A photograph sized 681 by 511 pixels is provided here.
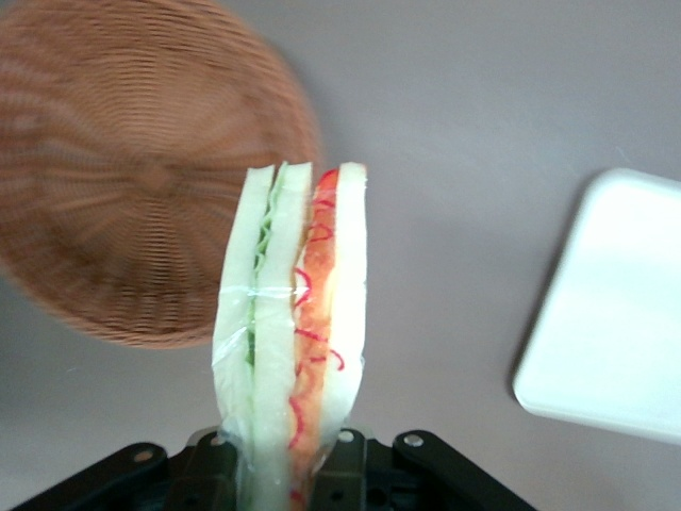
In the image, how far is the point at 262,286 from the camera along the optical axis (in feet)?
0.41

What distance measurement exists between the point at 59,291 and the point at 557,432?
0.53m

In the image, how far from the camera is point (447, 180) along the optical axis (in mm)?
387

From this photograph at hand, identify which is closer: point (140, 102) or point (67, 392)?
point (140, 102)

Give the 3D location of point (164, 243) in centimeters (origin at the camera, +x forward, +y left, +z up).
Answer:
(38.1, 16.6, 1.7)

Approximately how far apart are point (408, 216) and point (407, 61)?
5.40 inches

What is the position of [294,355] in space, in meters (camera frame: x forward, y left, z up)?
(0.116, 0.014, -0.026)

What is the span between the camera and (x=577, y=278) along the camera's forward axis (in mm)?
414

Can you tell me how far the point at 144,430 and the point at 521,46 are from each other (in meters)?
0.53

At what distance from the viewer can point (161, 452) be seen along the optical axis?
4.14 inches

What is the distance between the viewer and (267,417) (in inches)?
4.40

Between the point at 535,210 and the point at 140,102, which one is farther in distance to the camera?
the point at 535,210

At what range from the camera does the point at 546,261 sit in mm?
410

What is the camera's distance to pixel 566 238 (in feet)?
1.33

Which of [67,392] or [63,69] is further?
[67,392]

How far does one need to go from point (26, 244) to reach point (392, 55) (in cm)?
36.1

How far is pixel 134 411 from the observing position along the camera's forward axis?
16.91 inches

